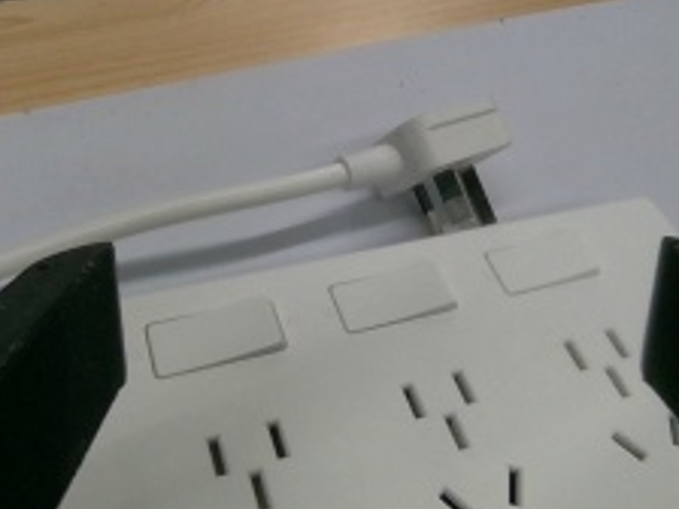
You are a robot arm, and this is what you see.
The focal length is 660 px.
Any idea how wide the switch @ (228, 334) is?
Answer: 0.013 metres
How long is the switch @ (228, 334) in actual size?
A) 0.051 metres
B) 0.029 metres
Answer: B
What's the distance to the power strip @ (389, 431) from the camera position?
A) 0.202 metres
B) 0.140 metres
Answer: B
